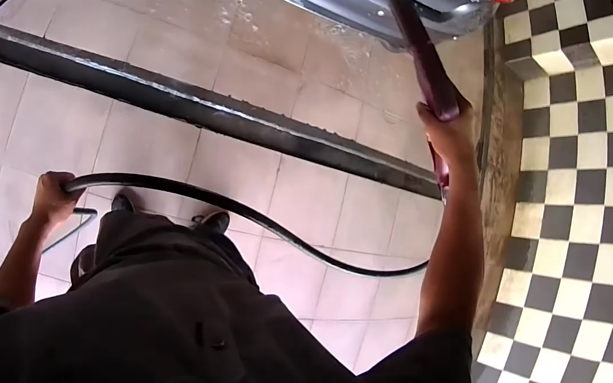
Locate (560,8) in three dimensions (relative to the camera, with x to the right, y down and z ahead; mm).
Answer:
(1988, -1256, 1906)

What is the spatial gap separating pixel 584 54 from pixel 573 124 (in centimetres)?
55.1

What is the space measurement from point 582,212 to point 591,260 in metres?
0.391

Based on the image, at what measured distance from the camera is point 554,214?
7.549ft

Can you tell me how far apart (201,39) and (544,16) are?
2.484 meters

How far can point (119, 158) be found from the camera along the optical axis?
47.46 inches

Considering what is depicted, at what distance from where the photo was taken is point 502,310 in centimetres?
246.8

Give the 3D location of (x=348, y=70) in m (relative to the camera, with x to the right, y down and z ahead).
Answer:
(0.214, -0.586, 1.664)

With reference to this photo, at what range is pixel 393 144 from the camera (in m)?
1.918

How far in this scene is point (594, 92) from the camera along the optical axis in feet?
6.536

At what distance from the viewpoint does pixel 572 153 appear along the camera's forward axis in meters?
2.189

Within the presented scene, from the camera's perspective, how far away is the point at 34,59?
980mm

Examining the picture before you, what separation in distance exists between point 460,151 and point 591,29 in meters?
2.568

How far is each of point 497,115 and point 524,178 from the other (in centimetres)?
63.7

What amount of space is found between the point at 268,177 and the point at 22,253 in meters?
1.200

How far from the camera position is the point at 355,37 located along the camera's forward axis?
5.319 ft

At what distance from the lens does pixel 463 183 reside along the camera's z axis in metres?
0.422

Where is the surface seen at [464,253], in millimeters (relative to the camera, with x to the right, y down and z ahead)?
(198, 83, 411)
